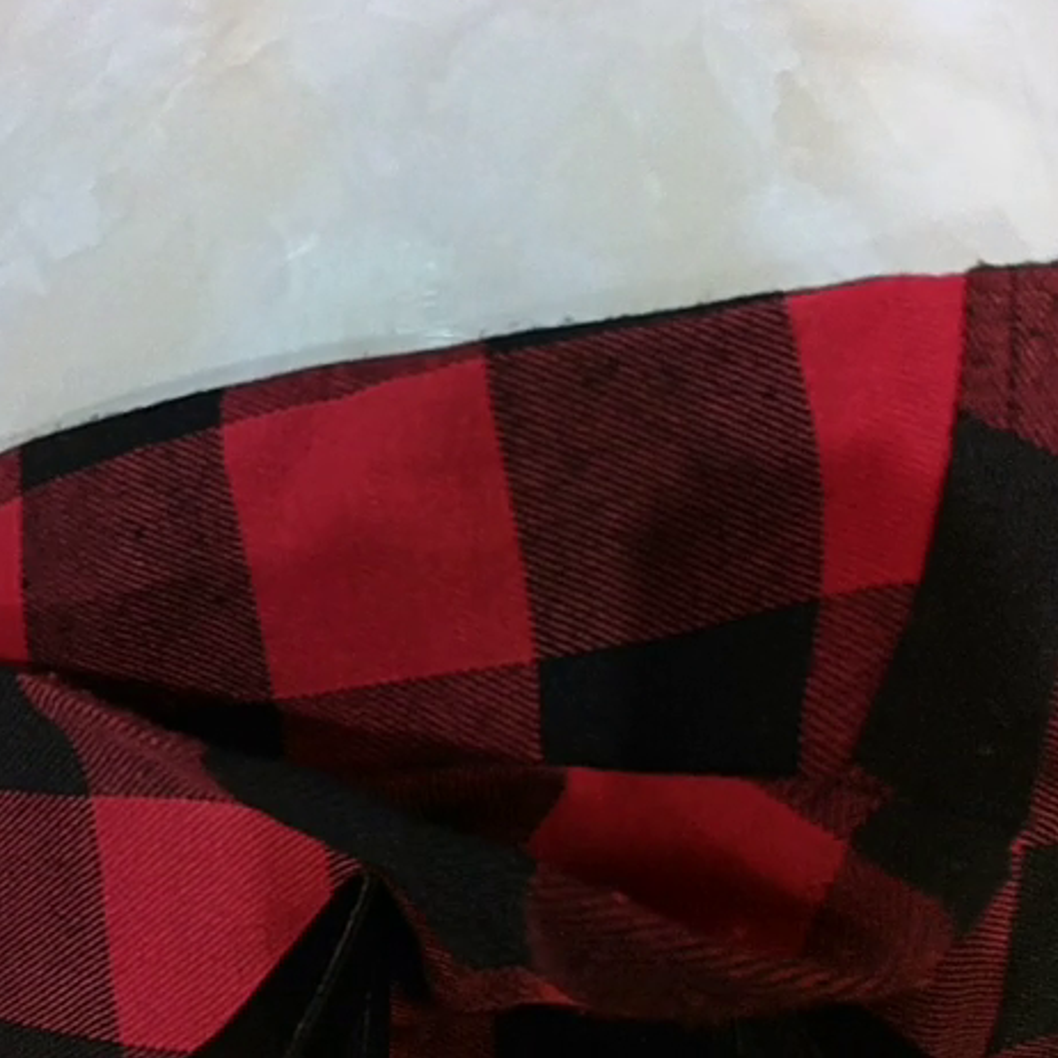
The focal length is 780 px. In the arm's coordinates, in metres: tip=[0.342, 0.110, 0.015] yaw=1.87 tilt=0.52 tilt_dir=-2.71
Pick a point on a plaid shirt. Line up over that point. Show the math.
Plaid shirt: at (752, 660)
Where the gripper would land: (548, 910)
Offset right in the picture ≈ 0.026 m
Offset up in the picture ≈ 0.034 m
Picture right, in the arm's axes = (cos(yaw), sin(yaw)) = (cos(1.87), sin(1.87)) = (-0.295, 0.956)
Picture up, in the arm's axes = (-sin(yaw), cos(yaw)) = (-0.956, -0.295)
Move = offset right × picture right + offset up × picture up = 0.026 × (-0.295, 0.956) + 0.034 × (-0.956, -0.295) = (-0.040, 0.015) m
Target = tip + move = (0.342, 0.110) + (-0.040, 0.015) = (0.302, 0.125) m
Length of the move = √((-0.040)² + 0.015²) = 0.043 m
Lined up before the move (within 0.02 m)? 0.043 ≥ 0.02, so no
